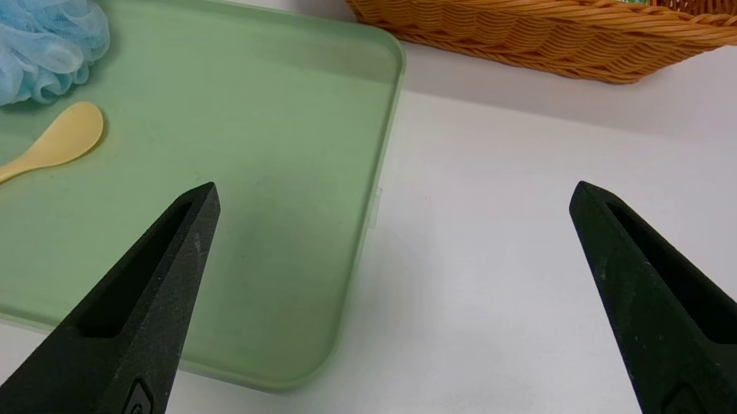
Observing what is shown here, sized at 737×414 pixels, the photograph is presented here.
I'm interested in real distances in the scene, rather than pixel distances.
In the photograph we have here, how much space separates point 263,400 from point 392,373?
7.6 centimetres

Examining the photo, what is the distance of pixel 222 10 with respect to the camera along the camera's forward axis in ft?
1.233

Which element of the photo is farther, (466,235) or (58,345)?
(466,235)

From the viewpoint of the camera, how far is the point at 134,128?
1.088 ft

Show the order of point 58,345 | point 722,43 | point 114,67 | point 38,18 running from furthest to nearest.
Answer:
point 114,67, point 38,18, point 722,43, point 58,345

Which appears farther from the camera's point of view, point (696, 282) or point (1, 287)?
point (1, 287)

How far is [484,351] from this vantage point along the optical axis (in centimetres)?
27.4

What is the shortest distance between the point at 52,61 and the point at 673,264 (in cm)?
36.1

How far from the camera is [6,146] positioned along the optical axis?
1.059ft

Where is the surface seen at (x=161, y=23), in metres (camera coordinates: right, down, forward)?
(-0.169, -0.150, 0.373)

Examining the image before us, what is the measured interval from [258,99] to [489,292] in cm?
21.4

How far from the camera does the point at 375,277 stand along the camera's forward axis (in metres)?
0.292

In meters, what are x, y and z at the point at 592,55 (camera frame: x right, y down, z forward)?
(0.153, -0.104, 0.322)

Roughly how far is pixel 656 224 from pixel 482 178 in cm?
11.7

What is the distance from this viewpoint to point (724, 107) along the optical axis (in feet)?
1.150

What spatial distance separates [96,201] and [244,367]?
0.506 feet

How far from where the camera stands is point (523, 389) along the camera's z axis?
266 mm

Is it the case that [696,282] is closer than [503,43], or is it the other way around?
[696,282]

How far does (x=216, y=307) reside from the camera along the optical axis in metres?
0.280

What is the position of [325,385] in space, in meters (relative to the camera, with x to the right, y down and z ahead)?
(-0.025, 0.104, 0.265)

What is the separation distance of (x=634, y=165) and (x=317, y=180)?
22.1 centimetres

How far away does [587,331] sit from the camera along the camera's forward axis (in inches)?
11.04

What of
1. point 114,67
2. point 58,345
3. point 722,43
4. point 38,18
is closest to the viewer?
point 58,345
